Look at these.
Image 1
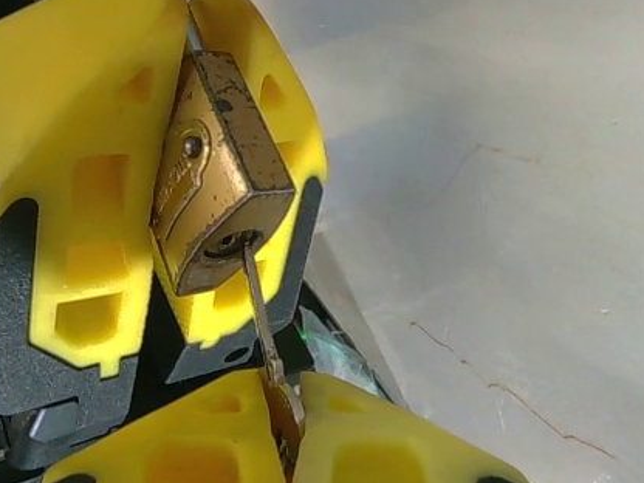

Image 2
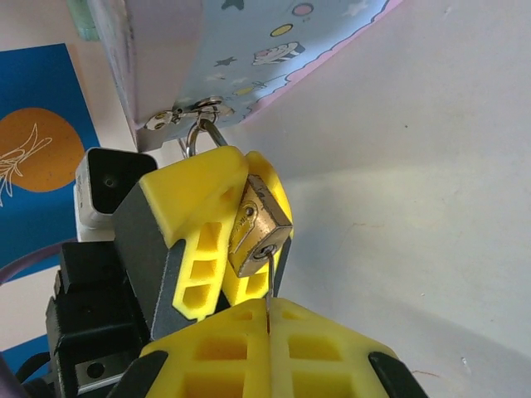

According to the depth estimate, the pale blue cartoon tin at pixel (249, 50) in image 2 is 9.0 cm from the camera.
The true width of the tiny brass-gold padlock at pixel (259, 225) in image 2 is 2.0 cm.
